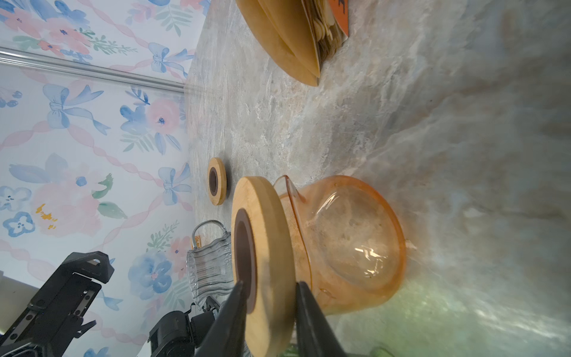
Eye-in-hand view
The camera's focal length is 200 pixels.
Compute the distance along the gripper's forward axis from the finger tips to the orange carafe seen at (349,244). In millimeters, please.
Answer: 80 mm.
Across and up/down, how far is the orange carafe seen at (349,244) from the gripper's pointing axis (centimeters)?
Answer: 7.6 cm to the right, then 4.9 cm down.
